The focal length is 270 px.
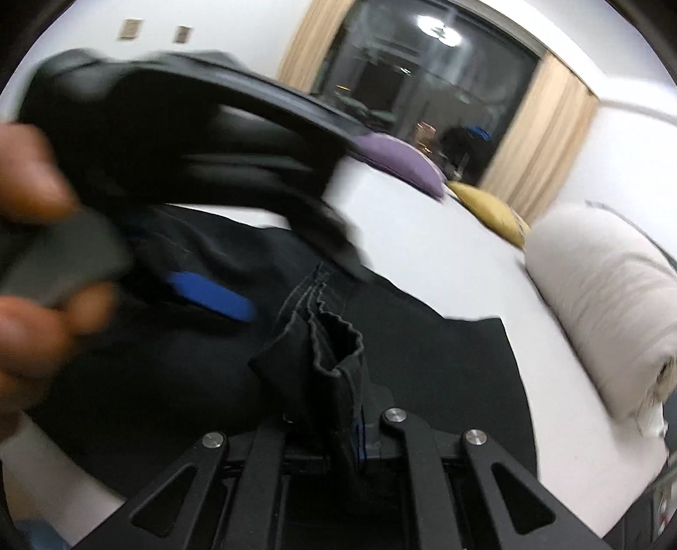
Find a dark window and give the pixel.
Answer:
(429, 79)

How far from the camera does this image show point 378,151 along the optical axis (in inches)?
36.01

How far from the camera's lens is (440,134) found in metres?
2.855

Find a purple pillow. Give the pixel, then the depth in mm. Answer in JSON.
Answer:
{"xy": [396, 165], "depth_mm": 915}

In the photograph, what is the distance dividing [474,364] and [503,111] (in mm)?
3716

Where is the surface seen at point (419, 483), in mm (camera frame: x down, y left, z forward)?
(53, -21, 50)

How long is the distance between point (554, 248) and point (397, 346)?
65.1 cm

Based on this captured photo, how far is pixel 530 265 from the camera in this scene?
66.9cm

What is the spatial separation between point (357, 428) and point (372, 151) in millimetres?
990

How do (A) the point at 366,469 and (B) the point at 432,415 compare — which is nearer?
(A) the point at 366,469

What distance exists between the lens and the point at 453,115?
8.903 ft

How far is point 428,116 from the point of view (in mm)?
2802

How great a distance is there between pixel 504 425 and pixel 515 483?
195 mm

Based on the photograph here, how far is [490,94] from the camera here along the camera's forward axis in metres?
2.409

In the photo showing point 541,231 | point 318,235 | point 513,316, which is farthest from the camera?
point 541,231

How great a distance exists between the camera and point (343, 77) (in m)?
2.636

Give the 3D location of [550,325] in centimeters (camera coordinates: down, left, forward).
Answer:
(10.9, -50.3, 47.5)

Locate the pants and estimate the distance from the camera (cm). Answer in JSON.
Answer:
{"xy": [426, 363], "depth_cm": 22.2}

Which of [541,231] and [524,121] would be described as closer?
[541,231]

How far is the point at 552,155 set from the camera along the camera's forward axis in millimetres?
2289
